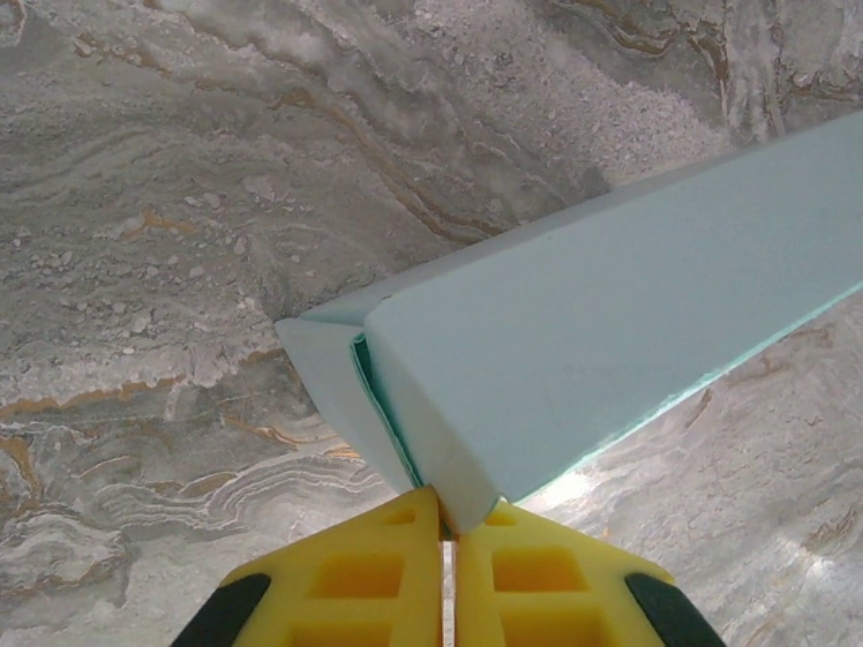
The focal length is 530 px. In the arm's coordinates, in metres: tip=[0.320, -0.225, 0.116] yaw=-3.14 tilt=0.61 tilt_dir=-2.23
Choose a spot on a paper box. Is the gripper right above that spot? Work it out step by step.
Paper box: pixel (607, 337)
Spot straight below the gripper: (332, 431)
Offset right in the picture ≈ 0.023 m
Offset up in the picture ≈ 0.032 m
Picture right, in the arm's axes = (cos(yaw), sin(yaw)) = (cos(-3.14), sin(-3.14)) = (-1.000, -0.002)
Picture up, in the arm's axes = (-sin(yaw), cos(yaw)) = (0.002, -1.000)
Move = offset right × picture right + offset up × picture up = 0.023 × (-1.000, -0.002) + 0.032 × (0.002, -1.000) = (-0.023, -0.032) m
Target = tip + move = (0.320, -0.225) + (-0.023, -0.032) = (0.297, -0.257) m
Length of the move = √((-0.023)² + (-0.032)²) = 0.039 m
Lined up (within 0.02 m)? 0.039 ≥ 0.02, so no
